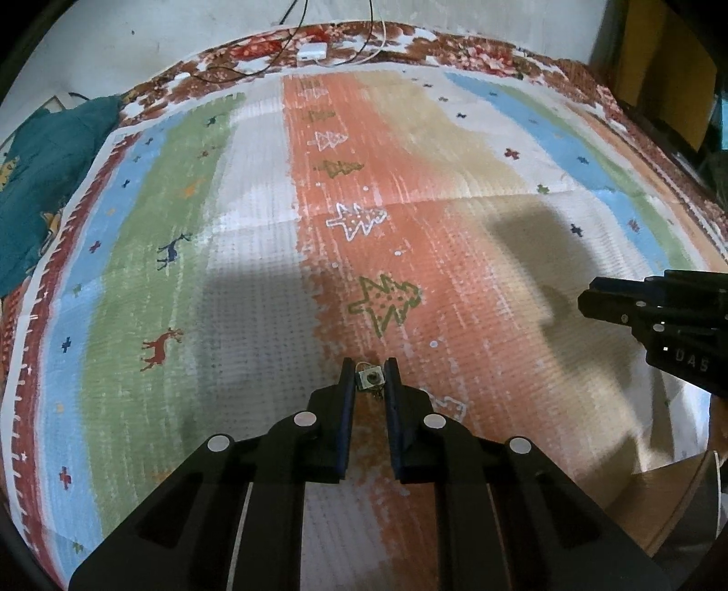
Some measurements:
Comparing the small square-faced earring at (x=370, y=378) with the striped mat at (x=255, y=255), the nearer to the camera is the small square-faced earring.
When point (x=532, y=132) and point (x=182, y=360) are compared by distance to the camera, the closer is point (x=182, y=360).
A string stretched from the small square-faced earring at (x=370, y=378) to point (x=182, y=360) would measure four inches.
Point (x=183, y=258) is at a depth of seven inches.
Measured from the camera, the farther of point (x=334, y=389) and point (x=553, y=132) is point (x=553, y=132).
